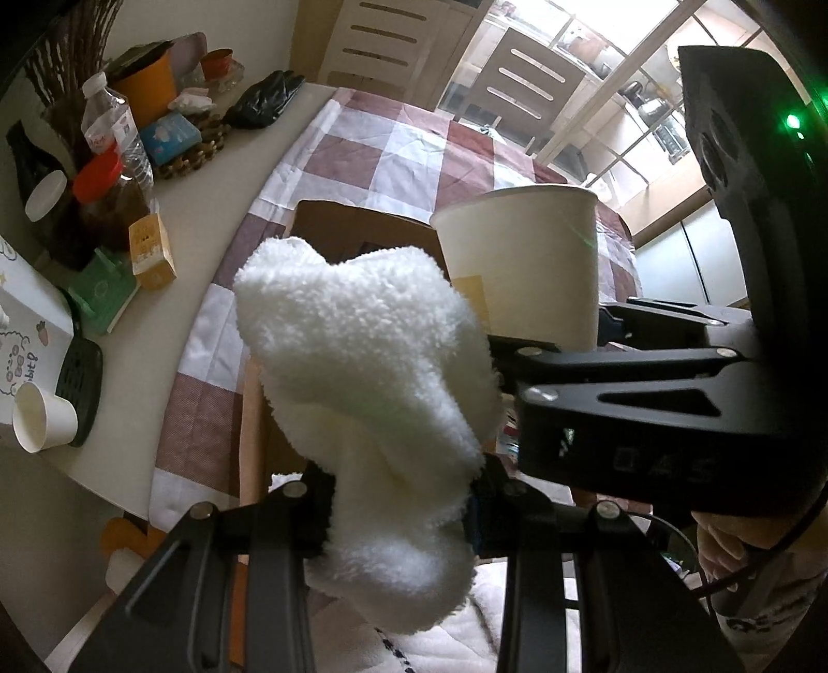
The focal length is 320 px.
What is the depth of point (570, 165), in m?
2.028
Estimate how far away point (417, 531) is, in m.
0.074
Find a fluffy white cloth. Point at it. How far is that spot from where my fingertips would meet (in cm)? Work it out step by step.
Where the fingertips would meet: at (406, 430), depth ≈ 13.1 cm
Fluffy white cloth: at (362, 383), depth ≈ 7.1 cm
Ahead = object depth − fingertip depth = 7.1 − 13.1 = -6.0 cm
Right of the fingertips ≈ -1.0 cm
Down from the fingertips ≈ -2.7 cm
Distance = √(ahead² + right² + down²) = √((-6.0)² + (-1.0)² + (-2.7)²) = 6.7 cm
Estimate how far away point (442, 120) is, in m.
0.541
